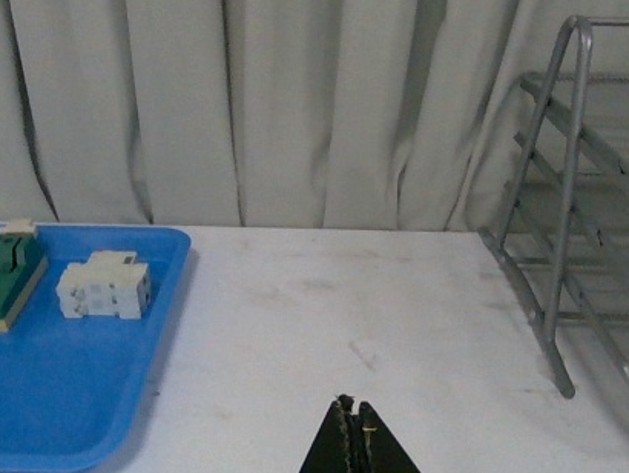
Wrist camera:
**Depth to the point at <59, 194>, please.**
67.3 centimetres.

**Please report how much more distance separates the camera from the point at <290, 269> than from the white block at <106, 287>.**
10.8 centimetres.

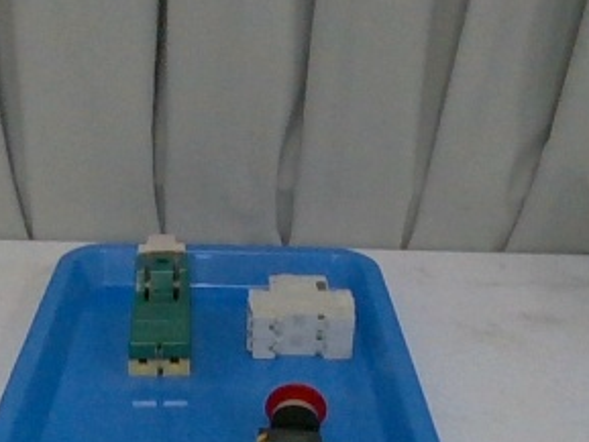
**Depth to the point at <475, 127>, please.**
71.4 centimetres.

